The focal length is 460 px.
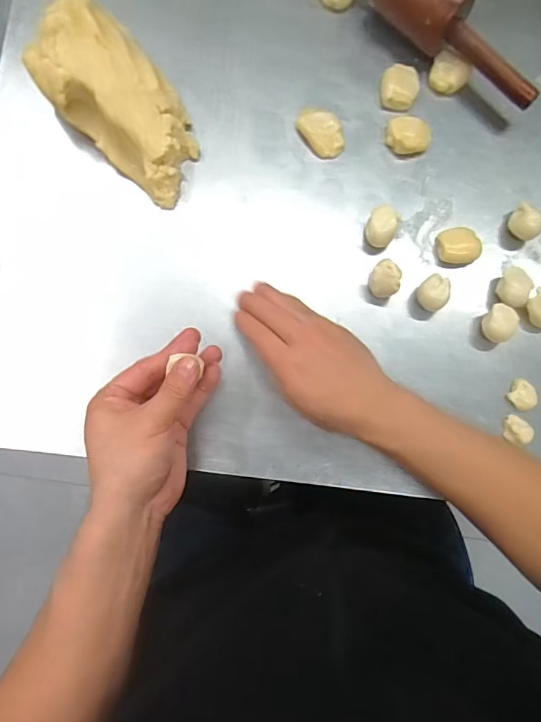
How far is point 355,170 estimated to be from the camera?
497mm

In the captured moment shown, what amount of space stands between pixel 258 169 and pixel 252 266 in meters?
0.10

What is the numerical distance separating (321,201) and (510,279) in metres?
0.21

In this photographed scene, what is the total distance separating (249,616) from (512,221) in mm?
456

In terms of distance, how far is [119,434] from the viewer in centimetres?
33.8

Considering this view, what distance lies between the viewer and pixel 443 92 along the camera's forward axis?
51.4 centimetres

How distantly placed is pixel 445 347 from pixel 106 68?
1.316 ft

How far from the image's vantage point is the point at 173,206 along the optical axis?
485mm

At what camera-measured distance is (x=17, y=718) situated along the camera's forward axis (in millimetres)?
307

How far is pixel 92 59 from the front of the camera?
43.6 centimetres

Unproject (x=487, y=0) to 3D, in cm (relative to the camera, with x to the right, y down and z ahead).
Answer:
(24.4, -39.9, 54.4)

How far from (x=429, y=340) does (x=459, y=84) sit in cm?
28.0

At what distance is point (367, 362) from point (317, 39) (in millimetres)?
365

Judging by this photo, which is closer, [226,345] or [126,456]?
[126,456]

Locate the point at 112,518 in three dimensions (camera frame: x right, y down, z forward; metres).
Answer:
(-0.112, 0.113, 0.326)

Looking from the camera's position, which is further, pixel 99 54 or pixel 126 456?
pixel 99 54

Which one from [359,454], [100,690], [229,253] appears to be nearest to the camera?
[100,690]

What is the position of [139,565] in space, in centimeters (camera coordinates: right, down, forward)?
(-9.8, 15.5, 33.9)

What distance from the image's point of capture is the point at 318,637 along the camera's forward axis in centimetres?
30.9

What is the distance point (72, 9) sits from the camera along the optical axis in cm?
44.4

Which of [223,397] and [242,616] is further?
[223,397]

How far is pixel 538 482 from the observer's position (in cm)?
33.5

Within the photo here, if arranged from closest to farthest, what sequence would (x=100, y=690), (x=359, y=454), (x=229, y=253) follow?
(x=100, y=690) → (x=359, y=454) → (x=229, y=253)
